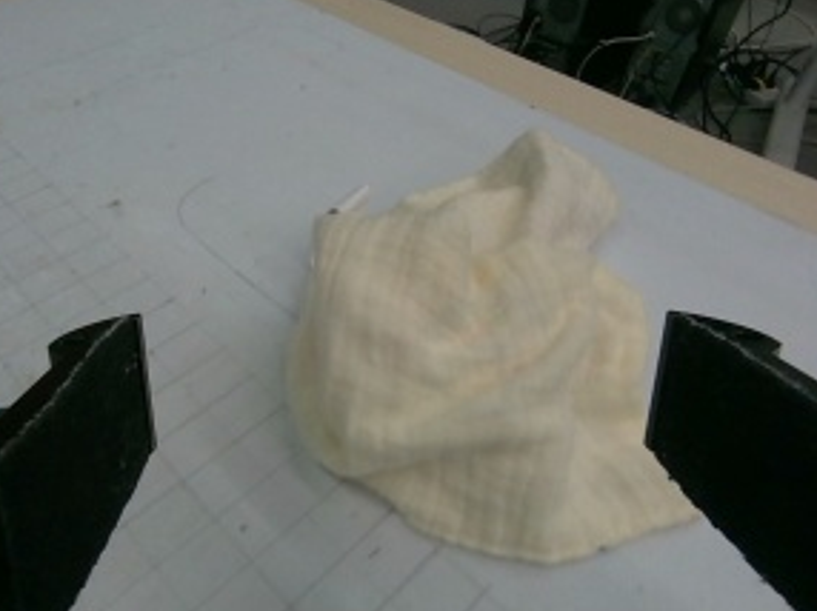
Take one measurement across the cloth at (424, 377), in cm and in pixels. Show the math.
True span ~ 14.3 cm
Edge pixels: (291, 410), (643, 323)
Span in pixels = sqrt((643 - 291)**2 + (410 - 323)**2) = 363 px
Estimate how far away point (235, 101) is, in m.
0.40
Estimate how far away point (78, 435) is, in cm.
7.9
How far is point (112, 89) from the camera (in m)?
0.41
